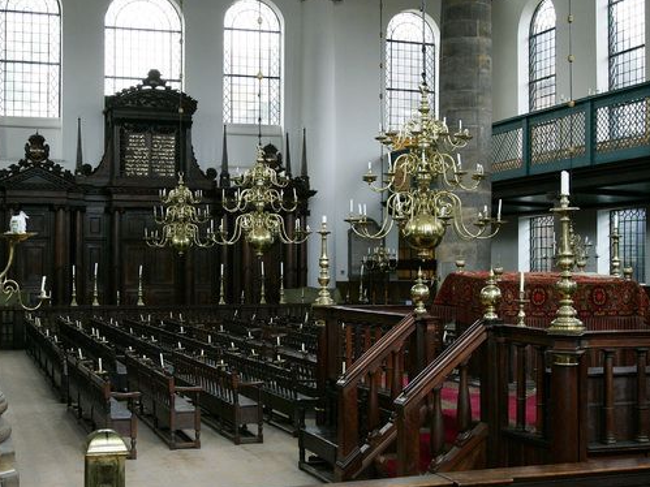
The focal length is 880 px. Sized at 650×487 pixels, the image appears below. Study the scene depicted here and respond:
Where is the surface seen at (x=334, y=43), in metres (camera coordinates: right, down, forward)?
(0.24, -5.49, 24.42)

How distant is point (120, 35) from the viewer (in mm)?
23122

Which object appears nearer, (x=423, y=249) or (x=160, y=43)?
(x=423, y=249)

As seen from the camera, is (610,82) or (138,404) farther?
(610,82)

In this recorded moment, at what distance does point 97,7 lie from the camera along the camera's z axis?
22.6 metres

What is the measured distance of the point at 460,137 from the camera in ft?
35.2

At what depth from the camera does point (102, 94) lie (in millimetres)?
22580

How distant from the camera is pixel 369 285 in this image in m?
23.3

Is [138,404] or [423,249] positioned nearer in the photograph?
[423,249]

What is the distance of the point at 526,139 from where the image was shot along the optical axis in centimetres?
1938

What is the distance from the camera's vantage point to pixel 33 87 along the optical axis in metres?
22.4

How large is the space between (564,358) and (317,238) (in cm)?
1862

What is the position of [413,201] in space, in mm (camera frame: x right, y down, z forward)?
(988, -473, 9969)

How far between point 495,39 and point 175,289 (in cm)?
1107

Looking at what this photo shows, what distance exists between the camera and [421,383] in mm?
5944

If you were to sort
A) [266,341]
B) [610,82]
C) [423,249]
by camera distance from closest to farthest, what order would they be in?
[423,249] < [266,341] < [610,82]

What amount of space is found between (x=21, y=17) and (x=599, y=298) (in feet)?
60.8

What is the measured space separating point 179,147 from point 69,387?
40.1 feet

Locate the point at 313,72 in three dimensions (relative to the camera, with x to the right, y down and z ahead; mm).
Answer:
(-327, -4672, 24192)

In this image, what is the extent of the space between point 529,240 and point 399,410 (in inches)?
772

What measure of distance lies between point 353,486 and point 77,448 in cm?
575

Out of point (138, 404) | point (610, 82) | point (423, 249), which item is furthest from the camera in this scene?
point (610, 82)

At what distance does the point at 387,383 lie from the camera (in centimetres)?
727
